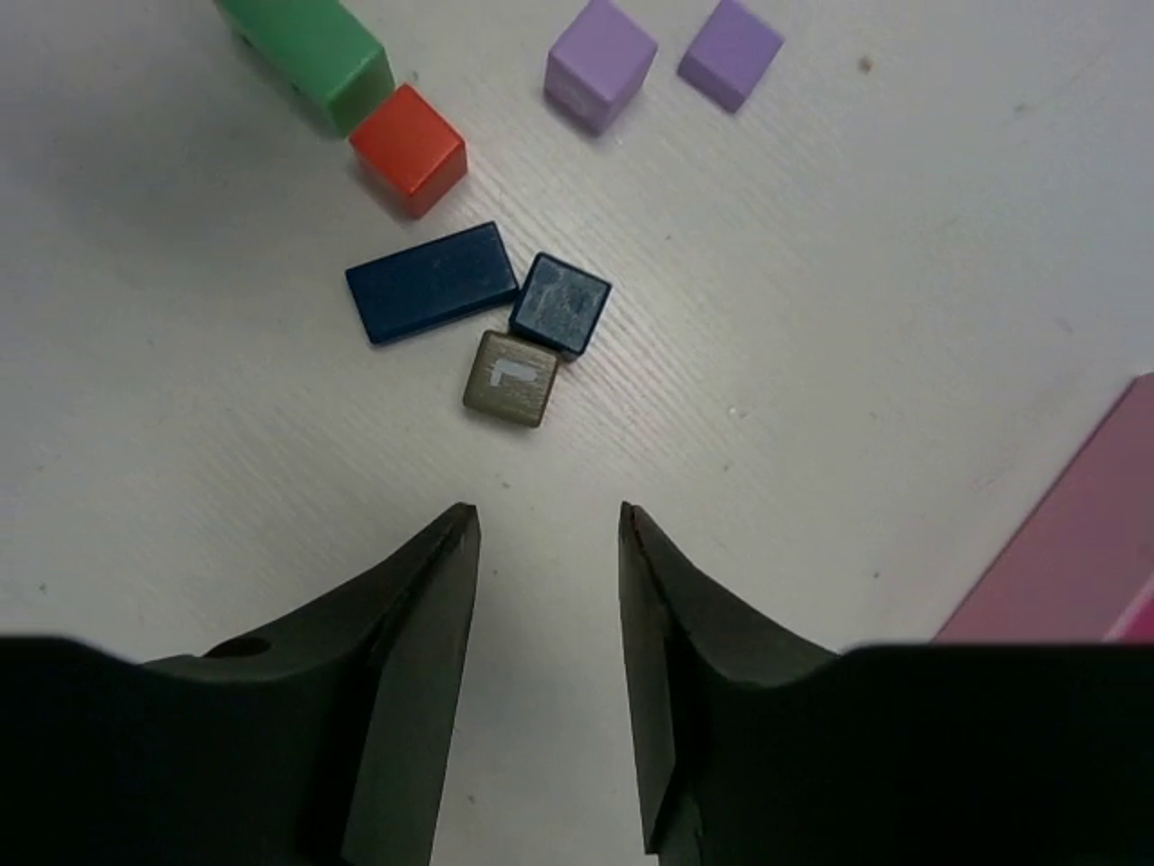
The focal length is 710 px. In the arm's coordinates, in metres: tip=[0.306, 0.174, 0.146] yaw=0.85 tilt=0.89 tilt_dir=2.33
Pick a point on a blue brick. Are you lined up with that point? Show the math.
Blue brick: at (442, 280)
Spot straight below the gripper: (523, 485)
Error right in the image ~ -0.032 m
Error up in the image ~ 0.079 m
Image right, in the arm's axes = (cos(yaw), sin(yaw)) = (cos(0.85), sin(0.85)) = (0.660, 0.751)
Image up, in the arm's axes = (-sin(yaw), cos(yaw)) = (-0.751, 0.660)
Move = error right * image right + error up * image up = -0.032 * (0.660, 0.751) + 0.079 * (-0.751, 0.660) = (-0.080, 0.028) m
Target = tip + move = (0.306, 0.174) + (-0.080, 0.028) = (0.226, 0.202) m
Distance to move = sqrt((-0.080)**2 + 0.028**2) = 0.085 m
Lined up (within 0.02 m)? 0.085 >= 0.02, so no
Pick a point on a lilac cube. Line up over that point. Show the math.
Lilac cube: at (603, 58)
Spot straight below the gripper: (523, 485)
Error right in the image ~ 0.026 m
Error up in the image ~ 0.157 m
Image right, in the arm's axes = (cos(yaw), sin(yaw)) = (cos(0.85), sin(0.85)) = (0.660, 0.751)
Image up, in the arm's axes = (-sin(yaw), cos(yaw)) = (-0.751, 0.660)
Move = error right * image right + error up * image up = 0.026 * (0.660, 0.751) + 0.157 * (-0.751, 0.660) = (-0.101, 0.123) m
Target = tip + move = (0.306, 0.174) + (-0.101, 0.123) = (0.205, 0.297) m
Distance to move = sqrt((-0.101)**2 + 0.123**2) = 0.159 m
Lined up already (within 0.02 m)? 0.159 >= 0.02, so no
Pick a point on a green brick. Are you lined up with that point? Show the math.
Green brick: at (318, 46)
Spot straight below the gripper: (523, 485)
Error right in the image ~ -0.074 m
Error up in the image ~ 0.154 m
Image right, in the arm's axes = (cos(yaw), sin(yaw)) = (cos(0.85), sin(0.85)) = (0.660, 0.751)
Image up, in the arm's axes = (-sin(yaw), cos(yaw)) = (-0.751, 0.660)
Move = error right * image right + error up * image up = -0.074 * (0.660, 0.751) + 0.154 * (-0.751, 0.660) = (-0.164, 0.046) m
Target = tip + move = (0.306, 0.174) + (-0.164, 0.046) = (0.142, 0.220) m
Distance to move = sqrt((-0.164)**2 + 0.046**2) = 0.170 m
Lined up (within 0.02 m)? 0.170 >= 0.02, so no
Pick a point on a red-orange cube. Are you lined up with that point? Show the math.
Red-orange cube: at (406, 143)
Spot straight below the gripper: (523, 485)
Error right in the image ~ -0.044 m
Error up in the image ~ 0.123 m
Image right, in the arm's axes = (cos(yaw), sin(yaw)) = (cos(0.85), sin(0.85)) = (0.660, 0.751)
Image up, in the arm's axes = (-sin(yaw), cos(yaw)) = (-0.751, 0.660)
Move = error right * image right + error up * image up = -0.044 * (0.660, 0.751) + 0.123 * (-0.751, 0.660) = (-0.121, 0.048) m
Target = tip + move = (0.306, 0.174) + (-0.121, 0.048) = (0.185, 0.222) m
Distance to move = sqrt((-0.121)**2 + 0.048**2) = 0.130 m
Lined up (within 0.02 m)? 0.130 >= 0.02, so no
